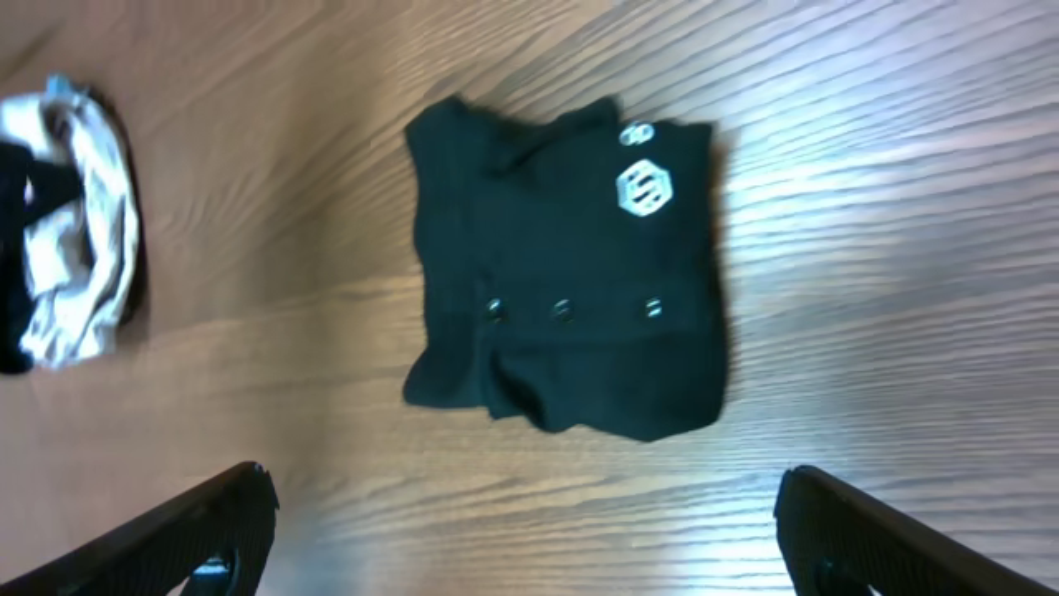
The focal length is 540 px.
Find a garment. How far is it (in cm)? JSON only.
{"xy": [565, 242], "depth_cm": 25.8}
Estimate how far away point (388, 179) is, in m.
0.406
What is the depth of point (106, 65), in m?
0.579
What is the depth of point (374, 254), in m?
0.422
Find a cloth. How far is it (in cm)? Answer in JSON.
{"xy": [78, 247], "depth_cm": 55.5}
